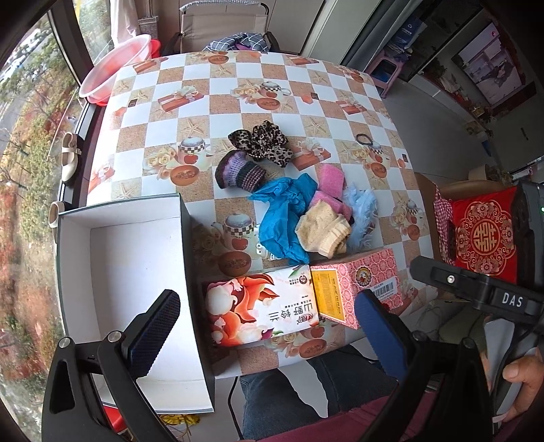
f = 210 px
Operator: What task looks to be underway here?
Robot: Probably sorting or packing small clothing items
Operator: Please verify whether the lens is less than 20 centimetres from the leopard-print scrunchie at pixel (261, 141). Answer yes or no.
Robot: no
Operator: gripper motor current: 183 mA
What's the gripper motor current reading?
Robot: The gripper motor current is 183 mA.
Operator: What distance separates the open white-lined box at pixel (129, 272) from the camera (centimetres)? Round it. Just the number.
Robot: 28
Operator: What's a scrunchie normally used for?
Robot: It's used to tie back hair.
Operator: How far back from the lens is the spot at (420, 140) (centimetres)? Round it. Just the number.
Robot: 135
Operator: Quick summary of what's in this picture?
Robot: A checked, food-patterned tabletop seen from above holds several small fabric items and an open box with a white interior, with black gripper fingers at the bottom and right and a seated person's legs below.
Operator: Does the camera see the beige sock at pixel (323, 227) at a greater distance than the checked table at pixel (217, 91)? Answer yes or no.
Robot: no
